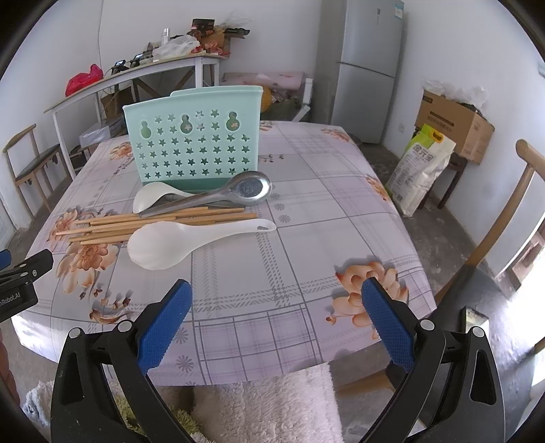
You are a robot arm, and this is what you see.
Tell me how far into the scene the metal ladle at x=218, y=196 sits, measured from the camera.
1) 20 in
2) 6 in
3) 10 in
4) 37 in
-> 3
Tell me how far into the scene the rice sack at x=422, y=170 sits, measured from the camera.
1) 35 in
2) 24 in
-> 1
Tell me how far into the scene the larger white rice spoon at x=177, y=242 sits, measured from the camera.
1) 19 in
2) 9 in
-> 2
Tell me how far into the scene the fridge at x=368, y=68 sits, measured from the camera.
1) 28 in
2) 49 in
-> 2
